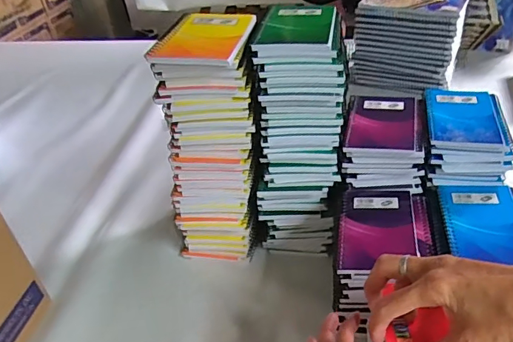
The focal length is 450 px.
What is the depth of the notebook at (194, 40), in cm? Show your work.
Edge pixels: (145, 57), (256, 17)
Physical size ~ 12.3 cm
Size in pixels = sqrt((256 - 145)**2 + (57 - 17)**2) = 118 px
Distance from the camera = focal length * physical size / size in pixels = 450 * 12.3 / 118 = 46.9 cm
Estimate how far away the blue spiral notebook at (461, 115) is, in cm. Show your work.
Edge pixels: (427, 119), (498, 119)
Physical size ~ 8.7 cm
Size in pixels = 498 - 427 = 71 px
Distance from the camera = focal length * physical size / size in pixels = 450 * 8.7 / 71 = 55.1 cm
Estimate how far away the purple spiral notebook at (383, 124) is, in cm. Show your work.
Edge pixels: (346, 126), (423, 126)
Physical size ~ 9.3 cm
Size in pixels = 423 - 346 = 77 px
Distance from the camera = focal length * physical size / size in pixels = 450 * 9.3 / 77 = 54.4 cm
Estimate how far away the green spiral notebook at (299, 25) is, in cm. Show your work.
Edge pixels: (256, 31), (334, 30)
Physical size ~ 8.6 cm
Size in pixels = sqrt((334 - 256)**2 + (31 - 30)**2) = 78 px
Distance from the camera = focal length * physical size / size in pixels = 450 * 8.6 / 78 = 49.6 cm
